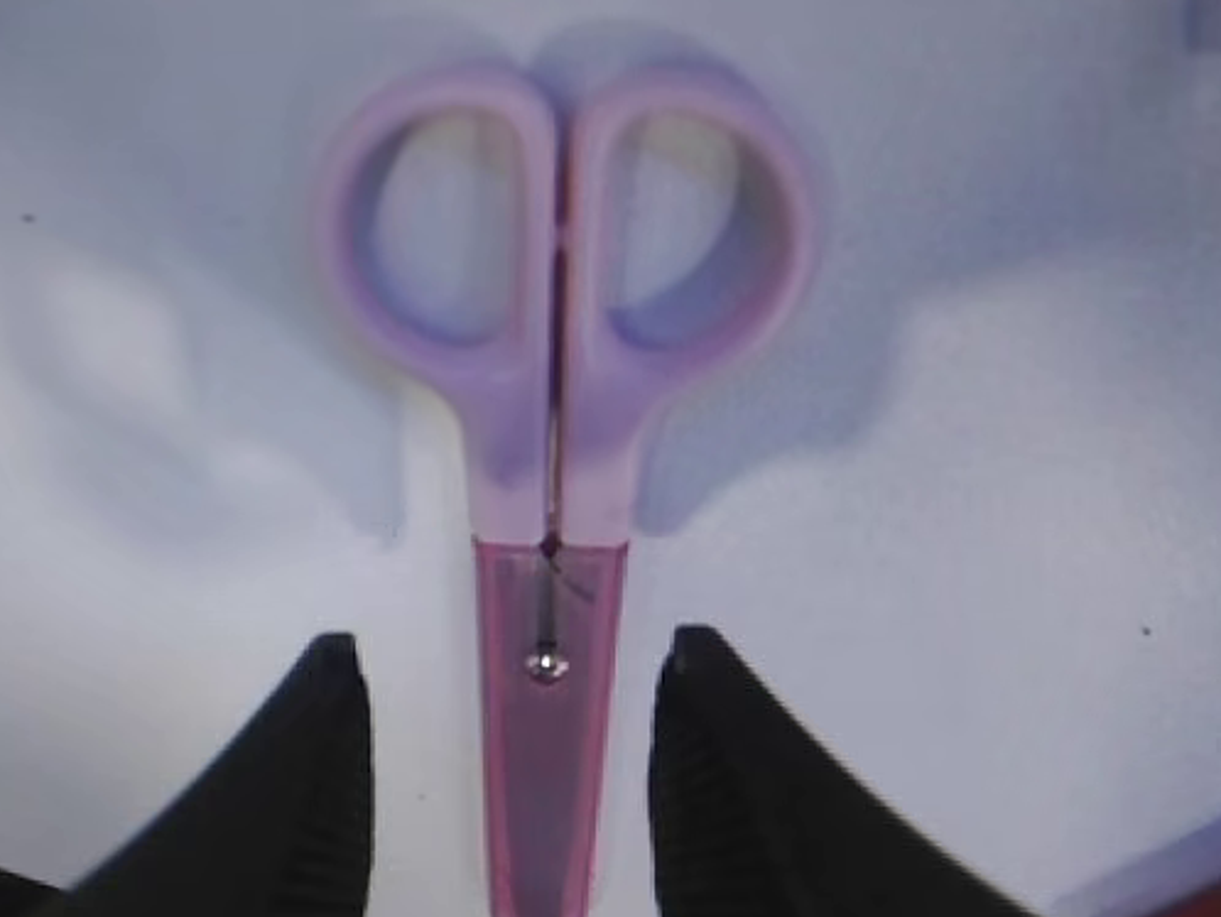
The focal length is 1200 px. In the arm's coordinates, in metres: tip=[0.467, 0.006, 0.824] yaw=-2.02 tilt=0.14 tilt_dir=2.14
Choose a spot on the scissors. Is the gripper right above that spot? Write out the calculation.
Scissors: pixel (555, 398)
Spot straight below the gripper: (515, 515)
Error right in the image: about 0.005 m
Error up in the image: about 0.013 m
Image right, in the arm's axes = (cos(yaw), sin(yaw)) = (cos(-2.02), sin(-2.02)) = (-0.434, -0.901)
Image up, in the arm's axes = (-sin(yaw), cos(yaw)) = (0.901, -0.434)
Move = error right * image right + error up * image up = 0.005 * (-0.434, -0.901) + 0.013 * (0.901, -0.434) = (0.010, -0.010) m
Target = tip + move = (0.467, 0.006) + (0.010, -0.010) = (0.477, -0.004) m
Distance to move = sqrt(0.010^2 + (-0.010)^2) = 0.014 m
Lined up (within 0.02 m)? 0.014 < 0.02, so yes
